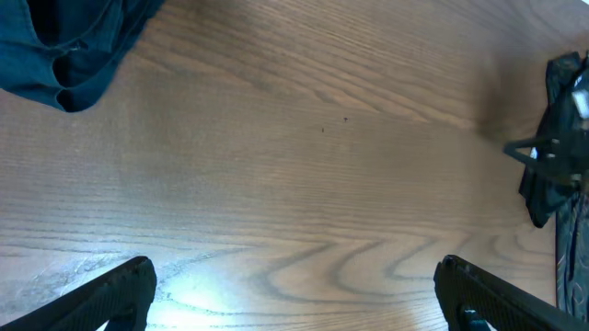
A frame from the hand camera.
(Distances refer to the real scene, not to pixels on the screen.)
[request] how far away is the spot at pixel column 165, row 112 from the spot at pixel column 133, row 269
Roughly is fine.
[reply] 25 cm
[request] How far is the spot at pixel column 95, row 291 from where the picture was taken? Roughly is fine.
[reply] 7 cm
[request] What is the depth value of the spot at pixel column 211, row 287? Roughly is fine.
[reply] 32 cm
